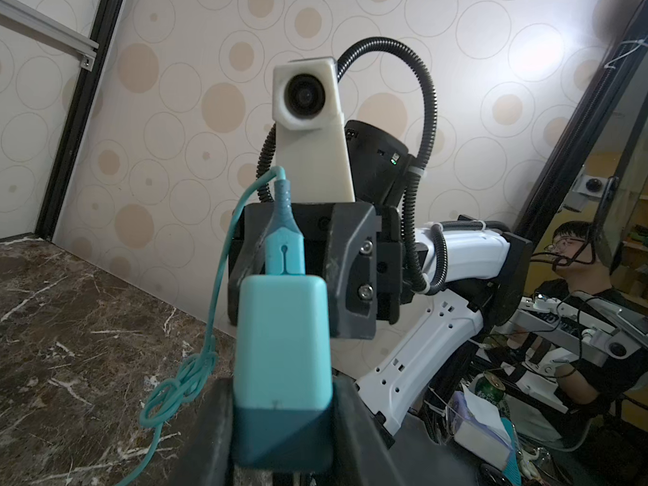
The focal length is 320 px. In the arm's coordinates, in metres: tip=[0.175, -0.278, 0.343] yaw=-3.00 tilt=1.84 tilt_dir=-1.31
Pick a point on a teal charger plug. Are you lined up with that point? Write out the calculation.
Teal charger plug: pixel (282, 367)
Where the gripper would land if lowered straight down: (277, 397)
Gap right in the picture ≈ -0.004 m
Gap up in the picture ≈ -0.006 m (measured parallel to the ground, though from here the point appears above the landing spot)
Picture right, in the arm's axes = (cos(yaw), sin(yaw)) = (cos(-3.00), sin(-3.00)) = (-0.990, -0.141)
Picture up, in the arm's axes = (-sin(yaw), cos(yaw)) = (0.141, -0.990)
Move = gap right * picture right + gap up * picture up = -0.004 * (-0.990, -0.141) + (-0.006) * (0.141, -0.990) = (0.003, 0.007) m
Target = tip + move = (0.175, -0.278) + (0.003, 0.007) = (0.178, -0.271) m
Distance to move = sqrt(0.003^2 + 0.007^2) = 0.008 m
Lined up (within 0.02 m)? 0.008 < 0.02, so yes
